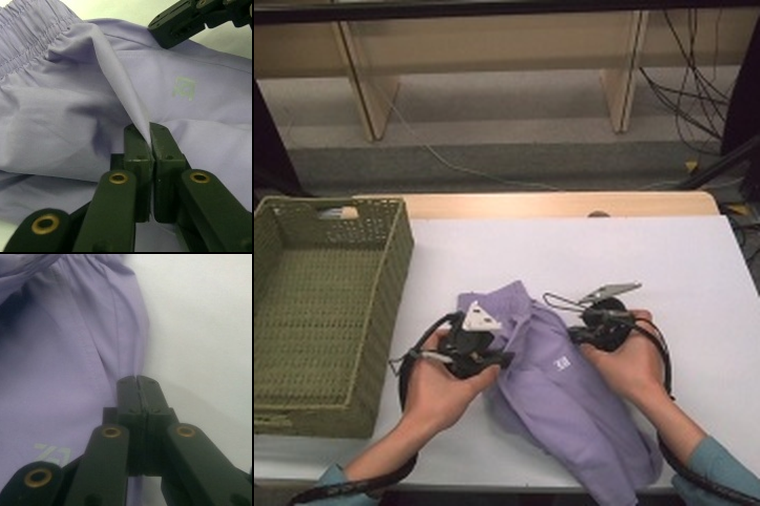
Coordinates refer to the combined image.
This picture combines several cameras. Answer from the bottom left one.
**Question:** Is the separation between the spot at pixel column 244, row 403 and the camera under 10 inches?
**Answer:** yep

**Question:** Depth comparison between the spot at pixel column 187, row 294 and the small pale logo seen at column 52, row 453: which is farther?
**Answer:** the spot at pixel column 187, row 294

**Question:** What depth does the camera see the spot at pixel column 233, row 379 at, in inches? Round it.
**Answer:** 5 inches

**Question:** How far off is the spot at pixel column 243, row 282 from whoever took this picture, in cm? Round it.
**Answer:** 15 centimeters

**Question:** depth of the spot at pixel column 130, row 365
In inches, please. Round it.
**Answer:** 5 inches

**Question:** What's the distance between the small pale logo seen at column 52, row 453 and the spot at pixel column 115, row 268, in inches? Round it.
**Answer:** 5 inches

